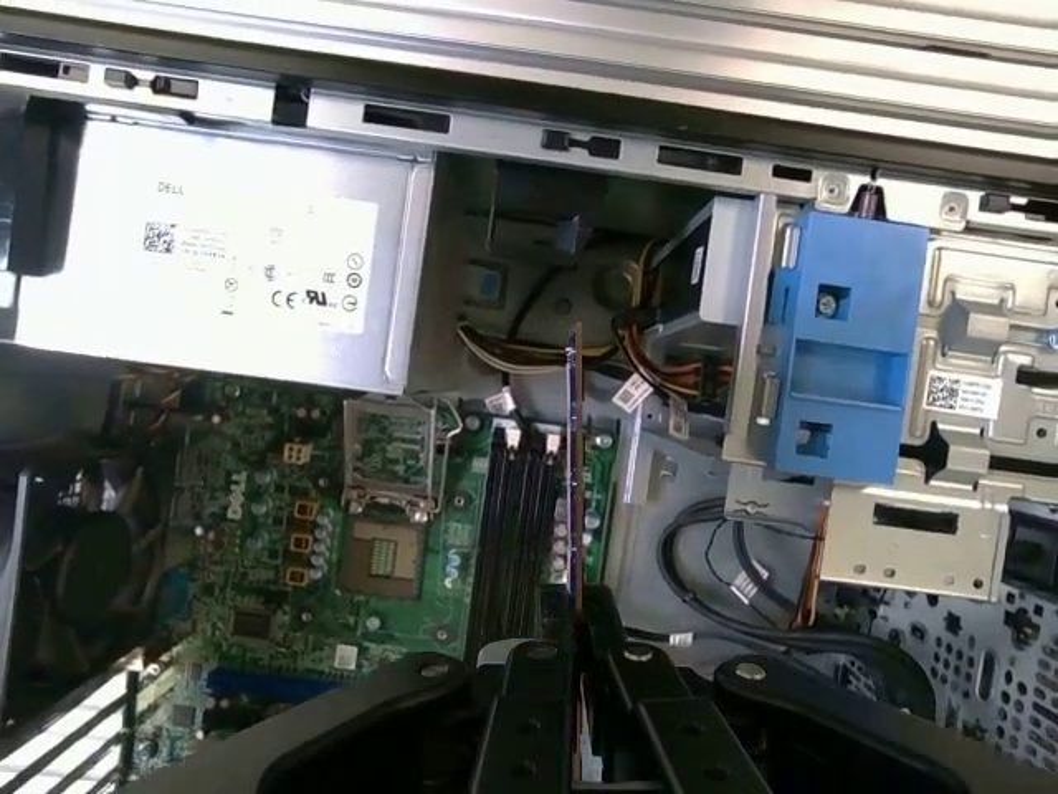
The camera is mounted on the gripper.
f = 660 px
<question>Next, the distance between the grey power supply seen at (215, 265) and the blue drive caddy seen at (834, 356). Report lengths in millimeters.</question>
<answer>202 millimeters</answer>
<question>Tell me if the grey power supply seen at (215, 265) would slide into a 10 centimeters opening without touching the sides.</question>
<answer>yes</answer>
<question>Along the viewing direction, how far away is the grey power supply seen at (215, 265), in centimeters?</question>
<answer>21.2 centimeters</answer>
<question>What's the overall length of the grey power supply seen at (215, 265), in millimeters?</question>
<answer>108 millimeters</answer>
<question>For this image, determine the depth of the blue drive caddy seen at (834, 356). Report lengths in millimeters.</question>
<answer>209 millimeters</answer>
